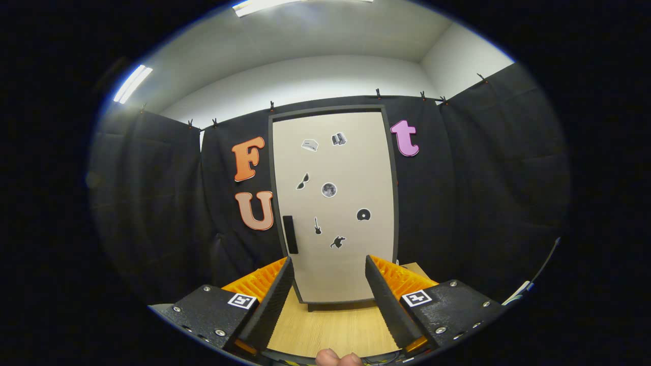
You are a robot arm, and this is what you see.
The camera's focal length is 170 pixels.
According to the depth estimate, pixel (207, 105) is 104.1 cm from the camera.
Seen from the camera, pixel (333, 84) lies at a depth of 101.1 cm.
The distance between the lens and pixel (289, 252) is 46.5 cm.
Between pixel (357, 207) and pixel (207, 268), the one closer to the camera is pixel (357, 207).
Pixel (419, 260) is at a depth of 95.7 cm.
